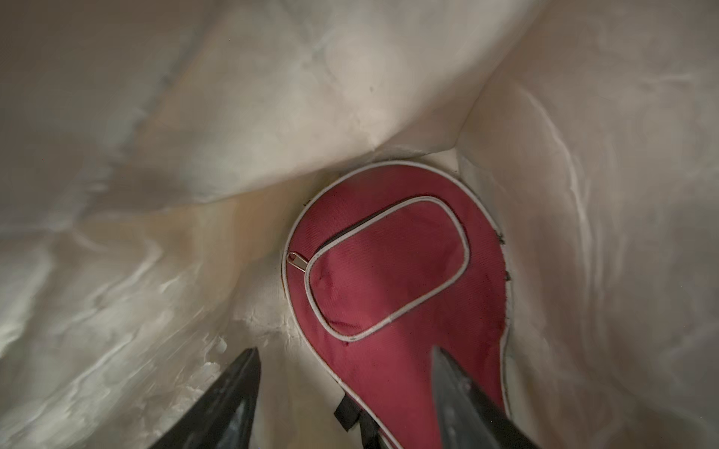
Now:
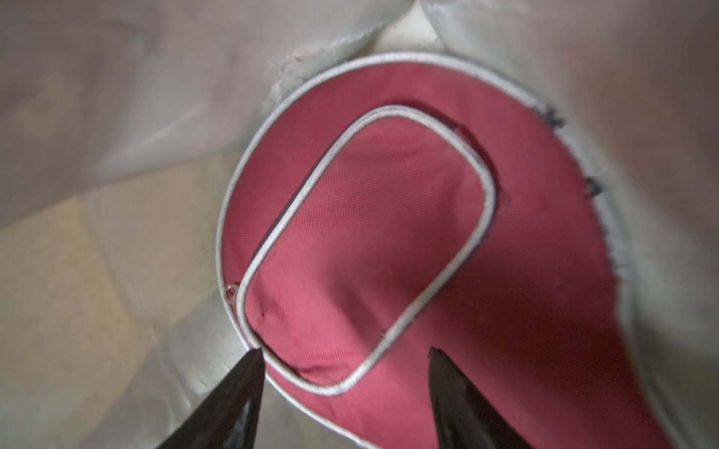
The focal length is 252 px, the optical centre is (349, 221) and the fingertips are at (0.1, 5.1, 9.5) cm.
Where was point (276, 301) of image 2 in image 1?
[330, 274]
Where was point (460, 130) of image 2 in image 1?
[463, 225]
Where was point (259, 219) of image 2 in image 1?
[335, 221]
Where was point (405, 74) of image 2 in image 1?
[445, 184]
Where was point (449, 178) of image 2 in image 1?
[449, 245]
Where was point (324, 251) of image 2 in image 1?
[371, 256]
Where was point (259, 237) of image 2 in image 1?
[332, 232]
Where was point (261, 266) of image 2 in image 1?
[330, 250]
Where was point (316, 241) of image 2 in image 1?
[369, 249]
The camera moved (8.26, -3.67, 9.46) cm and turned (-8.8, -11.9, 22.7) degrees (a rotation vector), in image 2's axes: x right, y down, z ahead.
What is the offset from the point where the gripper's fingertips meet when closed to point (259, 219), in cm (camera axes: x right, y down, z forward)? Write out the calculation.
In image 1: (335, 221)
Lens distortion: small
Without the rotation = (335, 221) rotated by (8.8, 11.9, -22.7) degrees = (380, 178)
Disparity in x = 380 - 259 = 121 px
Pixels from centre = 380 - 349 = 31 px
Depth = (focal length × move right - pixels from centre × move ahead) / disparity = (252 × 8.26 - 31 × 9.46) / 121 = (2081.52 - 293.26) / 121 = 1788.26 / 121 = 14.8 cm
Right of the camera = (x - centre x) × depth / focal length = (259 - 349) × 14.8 / 252 = -5.3 cm
Down from the camera = (y - centre y) × depth / focal length = (219 - 221) × 14.8 / 252 = -0.1 cm
Offset = (right, down, depth) - fingertips = (-5.3, -0.1, 14.8) - (0.1, 5.1, 9.5) = (-5.4, -5.2, 5.3) cm
Between the fingers? no
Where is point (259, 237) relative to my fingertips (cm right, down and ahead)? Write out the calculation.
In image 1: (332, 232)
Lens distortion: small
Without the rotation = (332, 232) rotated by (8.8, 11.9, -22.7) degrees = (381, 189)
Disparity in x = 381 - 259 = 122 px
Pixels from centre = 381 - 349 = 32 px
Depth = (focal length × move right - pixels from centre × move ahead) / disparity = (252 × 8.26 - 32 × 9.46) / 122 = (2081.52 - 302.72) / 122 = 1778.8 / 122 = 14.6 cm
Right of the camera = (x - centre x) × depth / focal length = (259 - 349) × 14.6 / 252 = -5.2 cm
Down from the camera = (y - centre y) × depth / focal length = (237 - 221) × 14.6 / 252 = 0.9 cm
Offset = (right, down, depth) - fingertips = (-5.2, 0.9, 14.6) - (0.1, 5.1, 9.5) = (-5.3, -4.2, 5.1) cm
Between the fingers? no
